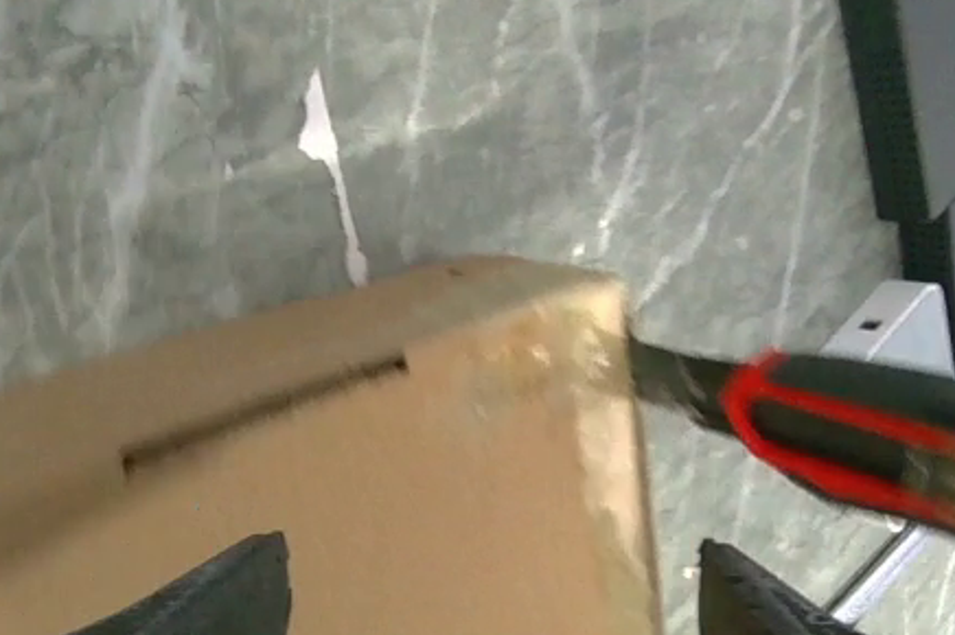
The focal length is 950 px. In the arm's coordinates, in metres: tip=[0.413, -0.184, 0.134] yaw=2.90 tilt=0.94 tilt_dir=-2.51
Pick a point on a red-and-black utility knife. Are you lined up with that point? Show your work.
Red-and-black utility knife: pixel (877, 430)
Where the gripper would land, going straight down: (328, 490)
Gap right in the image: about 0.088 m
Gap up in the image: about 0.011 m
Image right, in the arm's axes = (cos(yaw), sin(yaw)) = (cos(2.90), sin(2.90)) = (-0.971, 0.239)
Image up, in the arm's axes = (-sin(yaw), cos(yaw)) = (-0.239, -0.971)
Move = gap right * image right + gap up * image up = 0.088 * (-0.971, 0.239) + 0.011 * (-0.239, -0.971) = (-0.088, 0.010) m
Target = tip + move = (0.413, -0.184) + (-0.088, 0.010) = (0.325, -0.174) m
Length of the move = sqrt((-0.088)^2 + 0.010^2) = 0.089 m
Lined up (within 0.02 m)? 0.089 >= 0.02, so no
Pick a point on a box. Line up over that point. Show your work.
Box: pixel (393, 419)
Where the gripper would land, going straight down: (328, 490)
Gap right in the image: about 0.014 m
Gap up in the image: about 0.013 m
Image right, in the arm's axes = (cos(yaw), sin(yaw)) = (cos(2.90), sin(2.90)) = (-0.971, 0.239)
Image up, in the arm's axes = (-sin(yaw), cos(yaw)) = (-0.239, -0.971)
Move = gap right * image right + gap up * image up = 0.014 * (-0.971, 0.239) + 0.013 * (-0.239, -0.971) = (-0.017, -0.009) m
Target = tip + move = (0.413, -0.184) + (-0.017, -0.009) = (0.396, -0.193) m
Length of the move = sqrt((-0.017)^2 + (-0.009)^2) = 0.019 m
Lined up already (within 0.02 m)? 0.019 < 0.02, so yes
